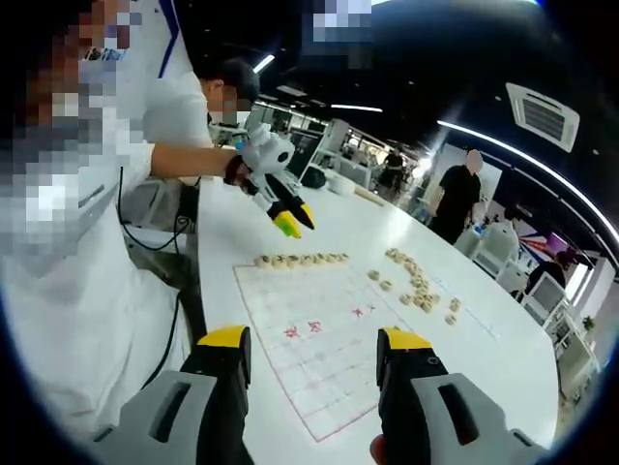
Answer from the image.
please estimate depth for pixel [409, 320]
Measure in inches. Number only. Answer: 13.1
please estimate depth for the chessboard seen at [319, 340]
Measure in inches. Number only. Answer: 9.7
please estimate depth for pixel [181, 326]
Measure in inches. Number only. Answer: 9.3
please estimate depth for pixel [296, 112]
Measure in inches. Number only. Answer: 191.1
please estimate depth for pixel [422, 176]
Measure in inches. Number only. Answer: 164.1
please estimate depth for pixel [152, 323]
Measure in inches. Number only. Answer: 7.7
